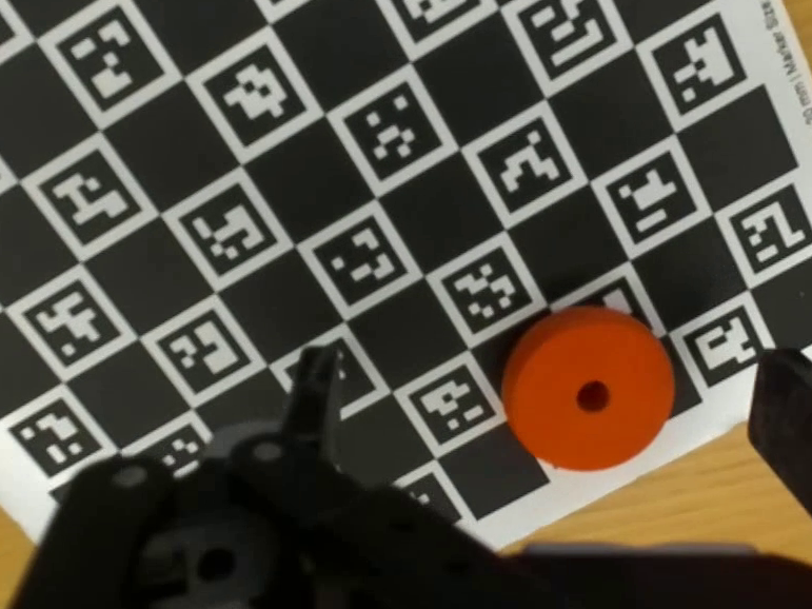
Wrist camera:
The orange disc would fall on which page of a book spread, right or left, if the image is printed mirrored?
left
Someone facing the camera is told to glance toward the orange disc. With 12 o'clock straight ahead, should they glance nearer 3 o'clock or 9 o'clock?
9 o'clock
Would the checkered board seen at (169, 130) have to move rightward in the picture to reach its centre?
yes
